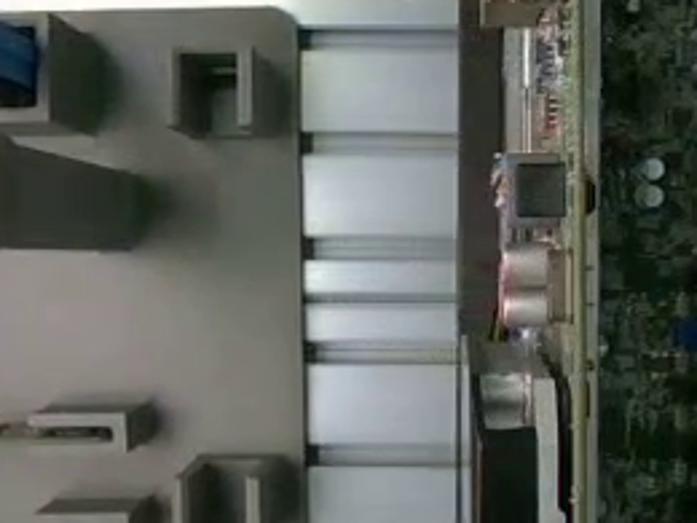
distance camera the spot at 188,350
I need it in m. Digits only.

0.41

If I'm looking through this camera, how far away is the spot at 256,468 in m? Digits only.

0.39

Give the depth of the spot at 690,175 relative to the camera. I need it in m. Digits only.

0.37

Where along the depth axis is the spot at 218,409, counting from the camera in m? Digits only.

0.41

Please determine how far apart the spot at 159,146 and the spot at 218,409 are. I need it in m. Digits only.

0.10

